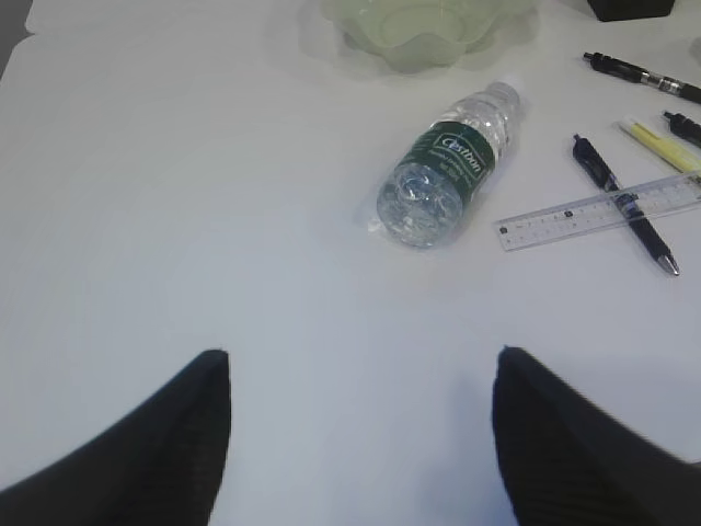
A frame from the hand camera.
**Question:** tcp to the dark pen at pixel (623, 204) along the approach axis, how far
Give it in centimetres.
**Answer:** 29.8 cm

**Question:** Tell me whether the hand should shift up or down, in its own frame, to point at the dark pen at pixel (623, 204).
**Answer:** Down

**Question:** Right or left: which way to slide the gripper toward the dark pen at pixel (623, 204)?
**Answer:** Right

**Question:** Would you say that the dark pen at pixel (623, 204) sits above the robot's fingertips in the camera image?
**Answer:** Yes

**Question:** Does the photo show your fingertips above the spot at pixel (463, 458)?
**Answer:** Yes

